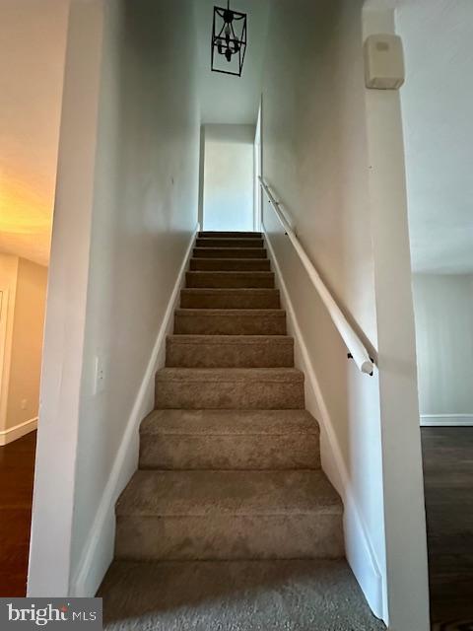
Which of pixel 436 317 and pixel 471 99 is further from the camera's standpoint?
pixel 436 317

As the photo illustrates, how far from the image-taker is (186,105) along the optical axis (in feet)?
9.42

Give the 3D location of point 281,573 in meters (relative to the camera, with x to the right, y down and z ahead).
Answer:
(0.15, 0.87, 0.96)

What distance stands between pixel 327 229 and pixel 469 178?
132 centimetres

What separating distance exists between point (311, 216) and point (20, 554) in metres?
2.14

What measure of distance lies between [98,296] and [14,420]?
12.0ft

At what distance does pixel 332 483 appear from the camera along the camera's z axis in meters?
1.18

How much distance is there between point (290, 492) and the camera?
1.13 metres

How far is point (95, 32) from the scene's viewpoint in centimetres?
94

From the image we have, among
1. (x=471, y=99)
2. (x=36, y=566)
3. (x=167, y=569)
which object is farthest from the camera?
(x=471, y=99)

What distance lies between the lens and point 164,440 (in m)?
1.31

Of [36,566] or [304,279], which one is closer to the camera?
[36,566]

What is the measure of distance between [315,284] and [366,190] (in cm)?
41

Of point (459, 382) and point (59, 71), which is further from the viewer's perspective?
point (459, 382)

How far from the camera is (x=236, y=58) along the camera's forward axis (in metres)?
3.48

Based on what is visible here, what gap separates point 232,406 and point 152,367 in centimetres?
49

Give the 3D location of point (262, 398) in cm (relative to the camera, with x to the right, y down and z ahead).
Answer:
(14, 46, 159)

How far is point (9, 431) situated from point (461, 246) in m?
5.50

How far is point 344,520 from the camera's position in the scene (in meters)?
1.03

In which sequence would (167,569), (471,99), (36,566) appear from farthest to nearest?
(471,99) → (167,569) → (36,566)

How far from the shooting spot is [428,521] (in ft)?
5.24

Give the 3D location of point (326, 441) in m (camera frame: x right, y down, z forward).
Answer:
(0.39, 0.55, 1.24)

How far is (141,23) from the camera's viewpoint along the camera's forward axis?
138cm
